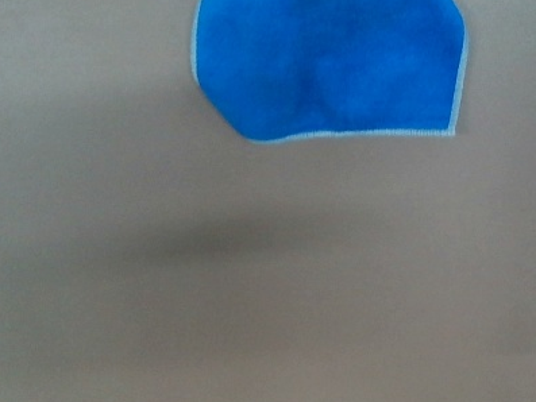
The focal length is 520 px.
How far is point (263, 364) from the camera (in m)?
0.562
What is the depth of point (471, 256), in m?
0.498
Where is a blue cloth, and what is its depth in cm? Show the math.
Pixel: (342, 42)
Edge pixels: (193, 43), (466, 43)
Size in the image = 466 - 193 = 273 px
Actual size ~ 21.9 cm
Distance = focal length * actual size / size in the image = 520 * 21.9 / 273 = 41.7 cm
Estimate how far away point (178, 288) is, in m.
0.525
